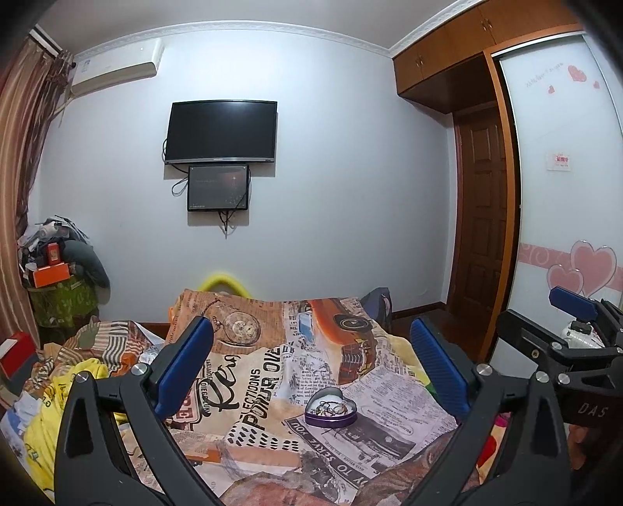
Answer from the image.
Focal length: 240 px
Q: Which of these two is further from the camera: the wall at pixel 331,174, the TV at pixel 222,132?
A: I'd go with the wall.
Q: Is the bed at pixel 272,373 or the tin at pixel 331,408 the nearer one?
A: The nearer one is the tin.
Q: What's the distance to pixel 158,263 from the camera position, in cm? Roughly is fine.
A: Depth: 138 centimetres.
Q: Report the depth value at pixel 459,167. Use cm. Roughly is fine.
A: Close to 187 centimetres.
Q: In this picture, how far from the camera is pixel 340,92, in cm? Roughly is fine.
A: The camera is 156 centimetres from pixel 340,92.
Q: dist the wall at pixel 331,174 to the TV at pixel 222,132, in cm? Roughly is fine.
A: Around 81 centimetres.
